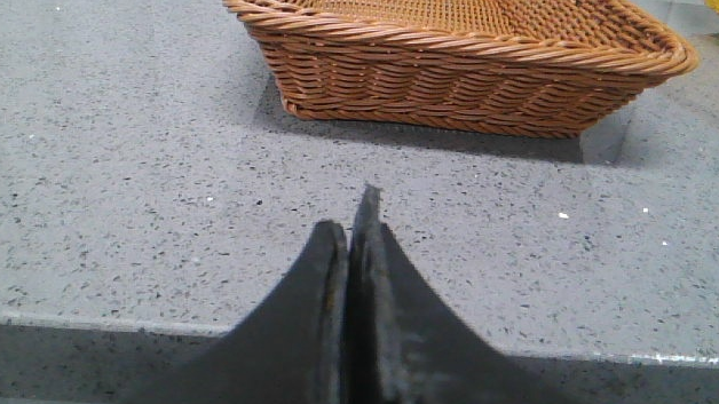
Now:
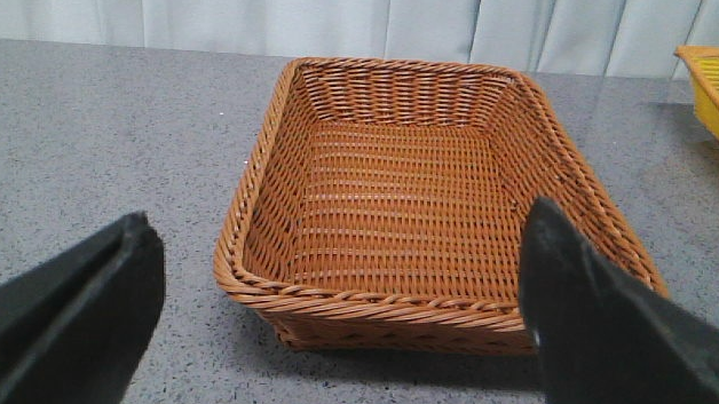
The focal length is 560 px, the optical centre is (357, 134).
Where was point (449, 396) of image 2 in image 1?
[463, 157]
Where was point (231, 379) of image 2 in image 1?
[238, 132]
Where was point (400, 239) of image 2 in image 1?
hidden
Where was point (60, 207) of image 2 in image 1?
[55, 17]
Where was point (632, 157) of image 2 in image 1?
hidden
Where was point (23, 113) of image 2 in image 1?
out of view
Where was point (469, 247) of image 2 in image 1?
hidden
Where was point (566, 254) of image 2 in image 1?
on the gripper
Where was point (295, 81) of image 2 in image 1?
out of view
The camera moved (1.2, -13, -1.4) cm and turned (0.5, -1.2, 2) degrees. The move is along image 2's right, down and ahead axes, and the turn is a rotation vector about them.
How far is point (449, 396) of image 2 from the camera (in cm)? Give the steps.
Same point in image 1: (463, 157)
Lens distortion: small
With the camera's turn undone = (463, 157) rotated by (-0.5, 1.2, -2) degrees = (476, 158)
Disparity in y = 158 - 396 = -238 px
Pixels from centre = 158 - 134 = 24 px
Depth = (focal length * move down - pixels from centre * move ahead) / disparity = (560 * (-13) - 24 * (-1.4)) / (-238) = (-7280 - (-33.6)) / (-238) = -7246.4 / (-238) = 30.4 cm
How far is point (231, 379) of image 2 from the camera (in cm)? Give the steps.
Same point in image 1: (238, 132)
Lens distortion: small
With the camera's turn undone = (238, 132) rotated by (-0.5, 1.2, -2) degrees = (250, 141)
Disparity in y = 141 - 379 = -238 px
Pixels from centre = 141 - 134 = 7 px
Depth = (focal length * move down - pixels from centre * move ahead) / disparity = (560 * (-13) - 7 * (-1.4)) / (-238) = (-7280 - (-9.8)) / (-238) = -7270.2 / (-238) = 30.5 cm
